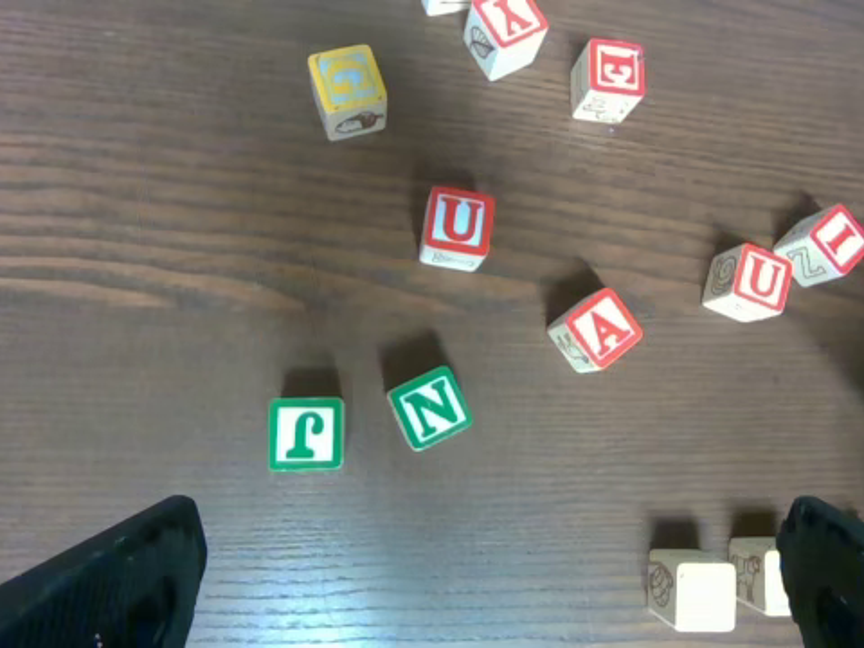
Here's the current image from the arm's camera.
Q1. Which way should I jog the tool to line it up with the red-lettered cube @ (747, 279), left or right?
a: left
b: right
A1. b: right

Q2. Distance-wise, which is closer to the fingertips: the red-bordered cube @ (459, 209) or the green-bordered airplane cube @ (308, 422)?
a: the red-bordered cube
b: the green-bordered airplane cube
A2. b: the green-bordered airplane cube

Q3. How much more must the gripper move forward for its fingers to be level with the red-lettered cube @ (747, 279)?
a: 6.1 centimeters
b: 3.3 centimeters
c: 20.8 centimeters
d: 11.3 centimeters
A3. c: 20.8 centimeters

